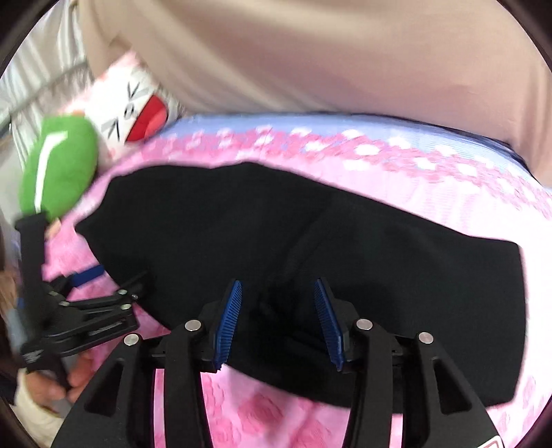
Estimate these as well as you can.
When pixel [418, 273] and pixel [306, 90] are compared by camera distance, the farther is pixel [306, 90].
Pixel [204, 222] sits 24.0 centimetres from the camera.
Pixel [199, 85] sits 44.6 centimetres from the camera.
The camera is separated from pixel [146, 204] by 28.4 centimetres.
Seen from the camera, pixel [366, 336] lies at a depth of 6.8 centimetres.
In this image, the depth of pixel [301, 108] is roughly 43.0 centimetres.
